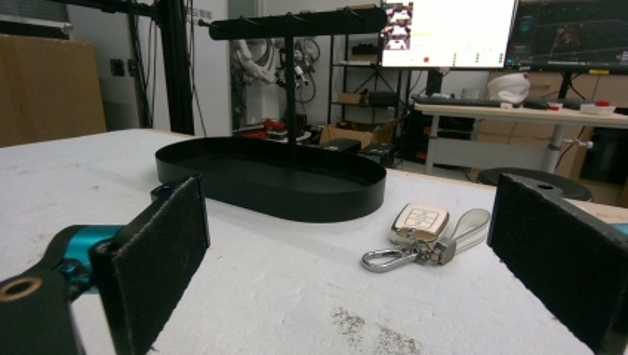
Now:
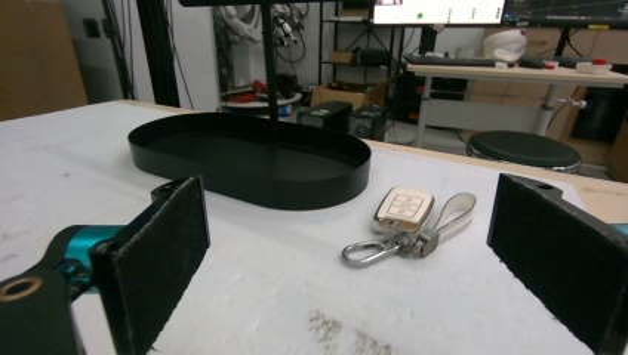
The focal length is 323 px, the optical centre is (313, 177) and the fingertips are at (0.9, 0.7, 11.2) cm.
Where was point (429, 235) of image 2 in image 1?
[446, 243]
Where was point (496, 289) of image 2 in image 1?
[515, 294]
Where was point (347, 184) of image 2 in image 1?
[364, 199]
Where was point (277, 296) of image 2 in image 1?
[301, 294]
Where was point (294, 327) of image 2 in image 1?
[318, 321]
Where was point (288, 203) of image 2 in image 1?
[307, 215]
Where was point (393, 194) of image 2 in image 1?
[409, 208]
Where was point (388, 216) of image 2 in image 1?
[406, 226]
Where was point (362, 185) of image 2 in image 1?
[377, 202]
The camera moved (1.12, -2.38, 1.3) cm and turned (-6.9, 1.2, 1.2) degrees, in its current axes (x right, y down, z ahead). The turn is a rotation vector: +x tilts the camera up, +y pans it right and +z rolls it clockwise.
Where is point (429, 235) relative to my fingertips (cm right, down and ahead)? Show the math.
Match in image 1: (446, 243)
Lens distortion: small
With the camera's turn undone = (446, 243) rotated by (6.9, -1.2, -1.2) degrees = (437, 200)
Parallax in y = 200 - 235 = -35 px
Pixels from centre = 200 - 177 = 23 px
Depth = (focal length * move down - pixels from centre * move ahead) / parallax = (323 * (-2.38) - 23 * 1.3) / (-35) = (-768.74 - 29.9) / (-35) = -798.64 / (-35) = 22.8 cm
Right of the camera = (x - centre x) * depth / focal length = (429 - 313) * 22.8 / 323 = 8.2 cm
Down from the camera = (y - centre y) * depth / focal length = (235 - 177) * 22.8 / 323 = 4.1 cm
Offset = (right, down, depth) - fingertips = (8.2, 4.1, 22.8) - (0.9, 0.7, 11.2) = (7.3, 3.4, 11.6) cm
Between the fingers? no
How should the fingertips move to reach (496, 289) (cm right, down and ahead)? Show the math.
Match in image 1: (515, 294)
Lens distortion: small
With the camera's turn undone = (515, 294) rotated by (6.9, -1.2, -1.2) degrees = (501, 247)
Parallax in y = 247 - 289 = -42 px
Pixels from centre = 247 - 177 = 70 px
Depth = (focal length * move down - pixels from centre * move ahead) / parallax = (323 * (-2.38) - 70 * 1.3) / (-42) = (-768.74 - 91) / (-42) = -859.74 / (-42) = 20.5 cm
Right of the camera ≈ 11.8 cm
Down from the camera ≈ 7.2 cm
Offset = (right, down, depth) - fingertips = (11.8, 7.2, 20.5) - (0.9, 0.7, 11.2) = (10.9, 6.5, 9.3) cm
Between the fingers? no
